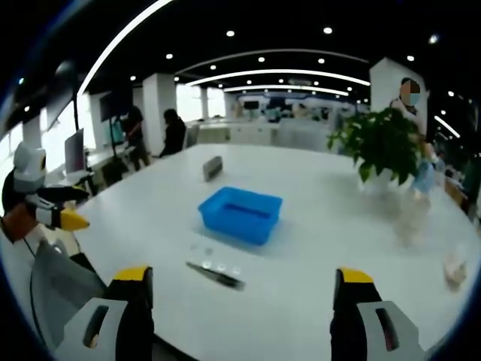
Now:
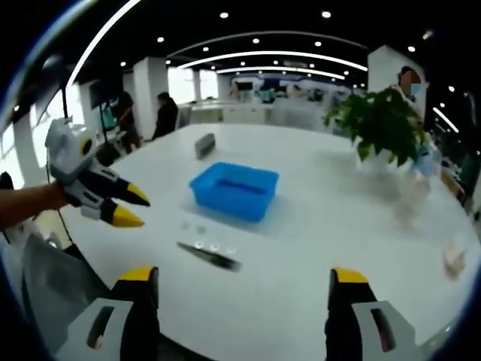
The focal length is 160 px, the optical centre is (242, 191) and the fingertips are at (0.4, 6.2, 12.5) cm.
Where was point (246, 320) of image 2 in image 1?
[248, 333]
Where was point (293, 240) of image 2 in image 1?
[295, 261]
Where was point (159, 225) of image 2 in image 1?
[169, 245]
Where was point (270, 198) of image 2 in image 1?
[274, 222]
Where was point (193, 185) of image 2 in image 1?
[201, 209]
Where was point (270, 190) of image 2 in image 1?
[274, 214]
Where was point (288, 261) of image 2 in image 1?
[290, 281]
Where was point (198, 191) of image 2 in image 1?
[206, 214]
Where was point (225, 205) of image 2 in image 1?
[231, 229]
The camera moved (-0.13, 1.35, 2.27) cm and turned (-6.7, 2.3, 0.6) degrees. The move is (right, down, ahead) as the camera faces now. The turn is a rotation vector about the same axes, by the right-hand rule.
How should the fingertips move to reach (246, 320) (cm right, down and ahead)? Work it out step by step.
Match in image 1: (248, 333)
Lens distortion: too large to triangulate
Depth ≈ 16.0 cm
Right of the camera ≈ 0.4 cm
Down from the camera ≈ 16.9 cm
Offset = (right, down, depth) − fingertips = (0.4, 16.9, 16.0) − (0.4, 6.2, 12.5) = (0.0, 10.7, 3.5) cm
If I closed now, would that point be between the fingertips? no
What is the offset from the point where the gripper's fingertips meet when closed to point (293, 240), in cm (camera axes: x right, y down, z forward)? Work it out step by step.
Match in image 1: (295, 261)
Lens distortion: too large to triangulate
Depth ≈ 27.0 cm
Right of the camera ≈ 9.2 cm
Down from the camera ≈ 8.8 cm
Offset = (right, down, depth) − fingertips = (9.2, 8.8, 27.0) − (0.4, 6.2, 12.5) = (8.8, 2.6, 14.5) cm
If I closed now, would that point be between the fingertips? no
